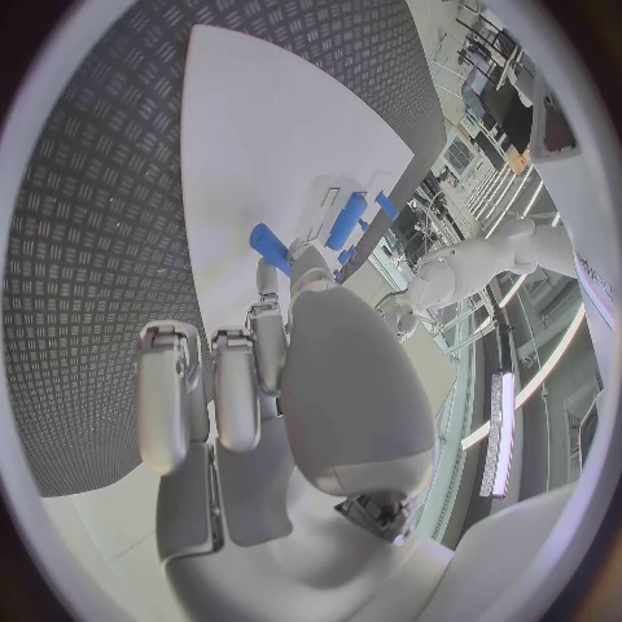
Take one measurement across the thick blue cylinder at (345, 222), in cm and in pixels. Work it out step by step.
True span ≈ 6.4 cm
Edge pixels: (329, 248), (363, 195)
Apparent span = √((363 − 329)² + (248 − 195)²) = 63 px
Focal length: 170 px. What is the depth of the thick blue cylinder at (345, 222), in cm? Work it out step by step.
Depth = focal length × true span / apparent span = 170 × 6.4 / 63 = 17.3 cm
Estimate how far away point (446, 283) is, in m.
0.306
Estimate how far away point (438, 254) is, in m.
0.332
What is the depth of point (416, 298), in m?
0.341
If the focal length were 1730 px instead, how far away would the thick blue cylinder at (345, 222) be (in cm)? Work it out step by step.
Depth = focal length × true span / apparent span = 1730 × 6.4 / 63 = 175.7 cm
